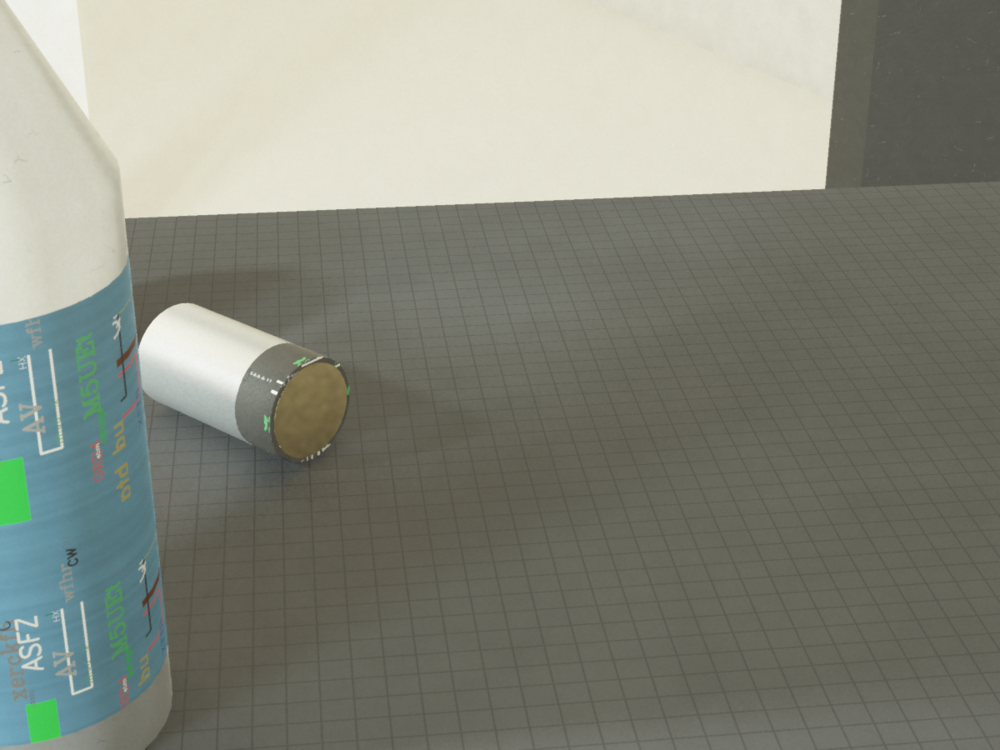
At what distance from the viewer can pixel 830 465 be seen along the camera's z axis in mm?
525

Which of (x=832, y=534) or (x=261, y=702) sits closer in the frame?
(x=261, y=702)

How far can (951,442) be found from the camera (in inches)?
21.18

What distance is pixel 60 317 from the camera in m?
0.348

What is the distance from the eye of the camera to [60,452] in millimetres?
359

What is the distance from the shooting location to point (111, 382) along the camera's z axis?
36.5 centimetres

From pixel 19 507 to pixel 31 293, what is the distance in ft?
0.153

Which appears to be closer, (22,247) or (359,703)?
(22,247)

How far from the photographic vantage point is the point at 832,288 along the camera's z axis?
0.644 m

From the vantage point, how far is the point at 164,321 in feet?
1.780

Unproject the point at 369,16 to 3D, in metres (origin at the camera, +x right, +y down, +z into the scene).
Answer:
(-0.295, -0.811, 3.968)

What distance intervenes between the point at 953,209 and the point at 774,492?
0.253 metres

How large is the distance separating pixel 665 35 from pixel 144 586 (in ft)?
11.644

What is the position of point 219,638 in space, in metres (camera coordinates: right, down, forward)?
(-0.071, 0.067, 0.445)

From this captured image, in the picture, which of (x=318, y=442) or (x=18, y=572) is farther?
(x=318, y=442)

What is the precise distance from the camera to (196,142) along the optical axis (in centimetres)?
317.6

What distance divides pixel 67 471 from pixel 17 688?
52 mm
